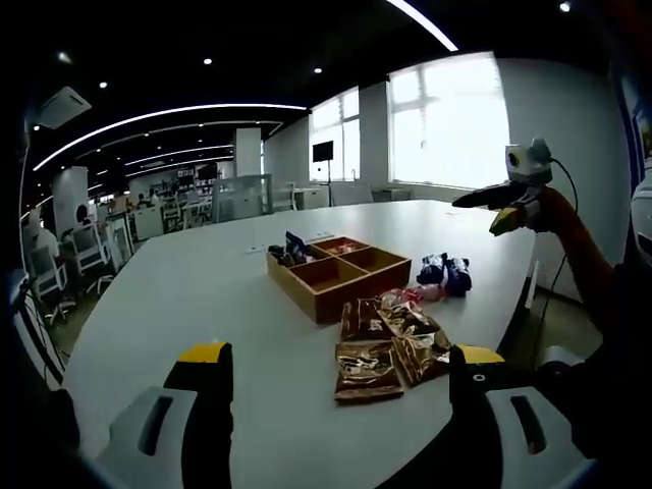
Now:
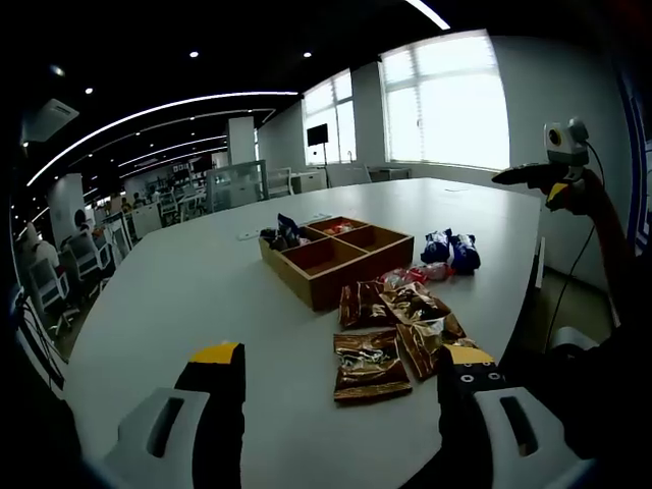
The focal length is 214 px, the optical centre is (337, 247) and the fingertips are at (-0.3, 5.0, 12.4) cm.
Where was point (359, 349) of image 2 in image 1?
[357, 357]
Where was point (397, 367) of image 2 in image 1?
[391, 373]
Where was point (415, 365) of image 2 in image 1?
[406, 372]
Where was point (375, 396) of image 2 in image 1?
[371, 398]
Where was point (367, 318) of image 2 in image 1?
[365, 331]
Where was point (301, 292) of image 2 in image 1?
[305, 306]
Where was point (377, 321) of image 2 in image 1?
[374, 334]
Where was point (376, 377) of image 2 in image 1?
[372, 381]
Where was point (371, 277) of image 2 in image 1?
[370, 295]
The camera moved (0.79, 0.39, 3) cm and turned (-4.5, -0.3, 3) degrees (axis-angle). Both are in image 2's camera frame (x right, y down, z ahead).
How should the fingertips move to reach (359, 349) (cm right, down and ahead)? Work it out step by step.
Match in image 1: (357, 357)
Lens distortion: too large to triangulate
Depth ≈ 18.3 cm
Right of the camera ≈ 2.0 cm
Down from the camera ≈ 9.5 cm
Offset = (right, down, depth) - fingertips = (2.0, 9.5, 18.3) - (-0.3, 5.0, 12.4) = (2.3, 4.5, 5.9) cm
If I closed now, would that point be between the fingertips? no
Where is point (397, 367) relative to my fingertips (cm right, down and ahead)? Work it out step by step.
Match in image 1: (391, 373)
Lens distortion: too large to triangulate
Depth ≈ 15.7 cm
Right of the camera ≈ 5.1 cm
Down from the camera ≈ 10.2 cm
Offset = (right, down, depth) - fingertips = (5.1, 10.2, 15.7) - (-0.3, 5.0, 12.4) = (5.4, 5.2, 3.3) cm
If I closed now, would that point be between the fingertips? no
